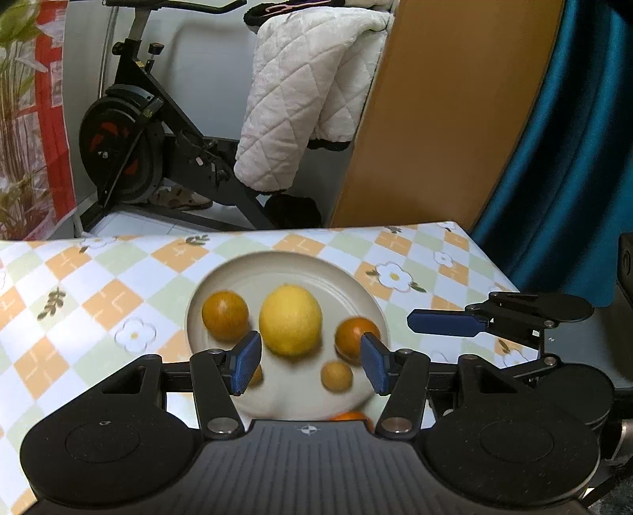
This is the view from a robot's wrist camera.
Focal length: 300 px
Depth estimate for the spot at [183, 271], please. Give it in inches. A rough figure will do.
13 in.
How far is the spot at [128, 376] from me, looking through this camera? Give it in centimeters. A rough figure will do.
8 cm.
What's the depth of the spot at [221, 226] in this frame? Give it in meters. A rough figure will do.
1.12 m.
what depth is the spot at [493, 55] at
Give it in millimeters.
351 mm.
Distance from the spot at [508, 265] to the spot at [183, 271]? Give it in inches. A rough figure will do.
25 in.
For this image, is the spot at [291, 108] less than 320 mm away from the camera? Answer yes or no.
No.
